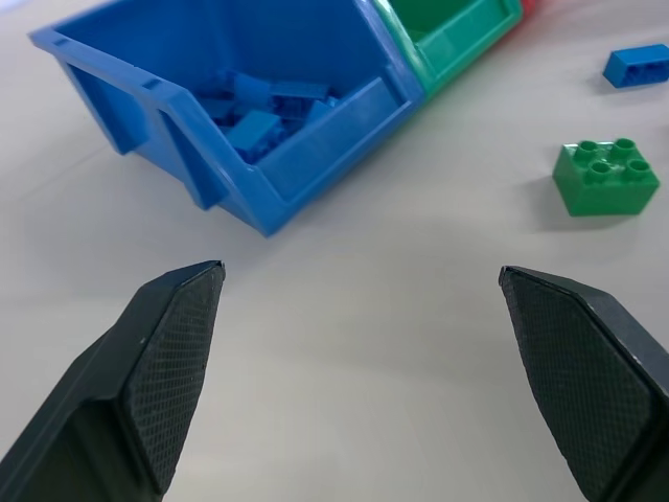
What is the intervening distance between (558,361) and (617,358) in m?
0.015

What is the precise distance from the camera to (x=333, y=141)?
0.637 ft

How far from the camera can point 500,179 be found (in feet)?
0.712

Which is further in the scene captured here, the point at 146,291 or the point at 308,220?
the point at 308,220

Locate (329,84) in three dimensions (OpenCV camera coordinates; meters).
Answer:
(-0.002, -0.101, 0.246)

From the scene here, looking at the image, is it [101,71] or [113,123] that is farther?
[113,123]

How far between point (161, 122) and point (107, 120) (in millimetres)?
100

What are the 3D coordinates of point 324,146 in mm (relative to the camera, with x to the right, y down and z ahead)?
(-4, -49, 191)

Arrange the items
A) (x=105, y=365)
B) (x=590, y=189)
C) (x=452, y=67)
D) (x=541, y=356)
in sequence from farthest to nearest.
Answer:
1. (x=452, y=67)
2. (x=590, y=189)
3. (x=541, y=356)
4. (x=105, y=365)

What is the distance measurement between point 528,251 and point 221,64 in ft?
0.755

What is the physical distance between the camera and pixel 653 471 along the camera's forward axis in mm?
58

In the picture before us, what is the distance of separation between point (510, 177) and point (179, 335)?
0.196m

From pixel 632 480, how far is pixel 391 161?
0.198m

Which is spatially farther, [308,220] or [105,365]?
[308,220]

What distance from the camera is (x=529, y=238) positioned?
0.188 m

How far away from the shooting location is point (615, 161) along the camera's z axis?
189 millimetres

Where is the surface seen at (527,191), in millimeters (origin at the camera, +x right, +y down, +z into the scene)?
(98, -31, 208)

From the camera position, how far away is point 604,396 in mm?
65

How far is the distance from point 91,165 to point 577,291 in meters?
0.312

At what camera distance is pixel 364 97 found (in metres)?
0.204

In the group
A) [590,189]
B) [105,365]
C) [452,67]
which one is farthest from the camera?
[452,67]

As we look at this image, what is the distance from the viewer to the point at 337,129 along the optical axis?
19.5cm

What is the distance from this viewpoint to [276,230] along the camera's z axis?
18.4 centimetres
